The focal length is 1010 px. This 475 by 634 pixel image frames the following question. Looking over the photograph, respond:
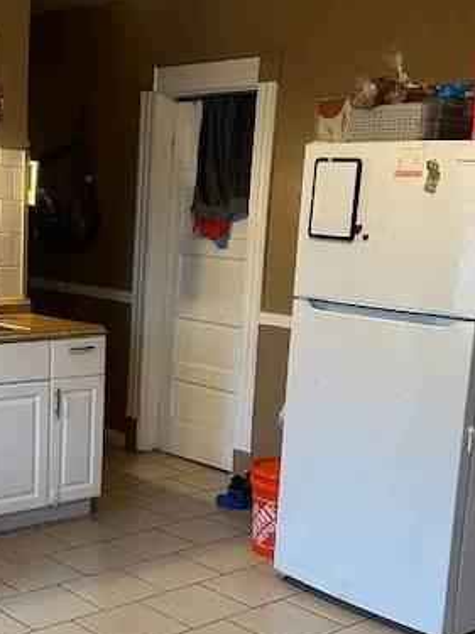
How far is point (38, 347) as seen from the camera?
13.2 feet

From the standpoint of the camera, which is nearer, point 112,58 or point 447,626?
point 447,626

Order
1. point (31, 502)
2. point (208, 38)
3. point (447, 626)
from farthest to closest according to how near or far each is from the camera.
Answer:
point (208, 38) > point (31, 502) > point (447, 626)

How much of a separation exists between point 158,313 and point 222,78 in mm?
1279

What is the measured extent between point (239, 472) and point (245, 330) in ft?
2.37

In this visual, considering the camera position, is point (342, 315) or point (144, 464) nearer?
point (342, 315)

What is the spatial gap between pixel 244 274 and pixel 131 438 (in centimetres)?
121

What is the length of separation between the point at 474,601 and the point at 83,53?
3825 mm

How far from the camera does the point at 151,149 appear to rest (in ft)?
17.8

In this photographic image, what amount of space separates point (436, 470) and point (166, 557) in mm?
1229

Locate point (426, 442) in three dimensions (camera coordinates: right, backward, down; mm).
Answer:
(602, -3266, 403)

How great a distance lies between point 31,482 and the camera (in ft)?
13.3

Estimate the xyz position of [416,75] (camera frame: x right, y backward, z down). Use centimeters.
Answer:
(72, -427, -97)

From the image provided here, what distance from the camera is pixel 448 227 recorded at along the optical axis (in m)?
3.20

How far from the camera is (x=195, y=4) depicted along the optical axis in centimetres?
518

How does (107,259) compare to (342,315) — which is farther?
(107,259)

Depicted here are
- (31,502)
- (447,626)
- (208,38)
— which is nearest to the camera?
(447,626)

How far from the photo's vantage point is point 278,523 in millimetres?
3765

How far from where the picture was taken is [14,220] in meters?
4.63

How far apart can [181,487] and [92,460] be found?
788 mm

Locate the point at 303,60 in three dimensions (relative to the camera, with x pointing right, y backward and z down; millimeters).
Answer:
(288, -4682, -1148)

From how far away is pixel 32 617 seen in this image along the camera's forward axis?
3232 mm

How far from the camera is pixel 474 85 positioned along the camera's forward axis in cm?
346
